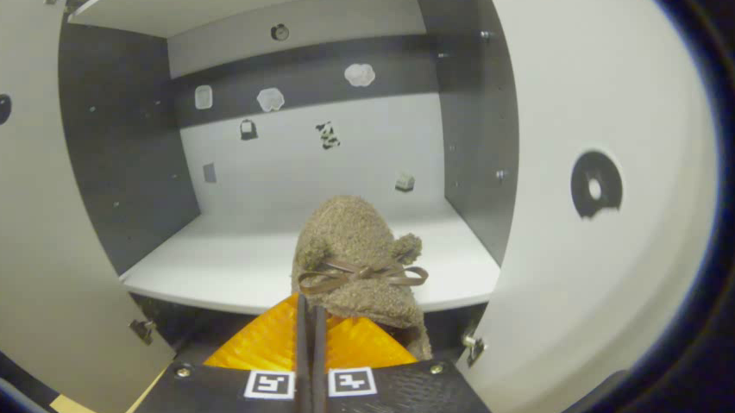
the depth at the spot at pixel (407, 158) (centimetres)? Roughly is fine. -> 46 cm, roughly.
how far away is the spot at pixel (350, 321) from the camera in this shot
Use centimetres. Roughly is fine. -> That's 12 cm.
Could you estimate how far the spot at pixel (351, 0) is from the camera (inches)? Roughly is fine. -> The depth is 14 in.
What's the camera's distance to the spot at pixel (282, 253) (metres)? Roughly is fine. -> I'd estimate 0.36 m.
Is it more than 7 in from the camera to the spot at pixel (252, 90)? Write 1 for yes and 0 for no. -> 1
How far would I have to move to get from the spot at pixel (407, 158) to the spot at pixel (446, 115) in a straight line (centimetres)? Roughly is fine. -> Around 11 cm, point to point.
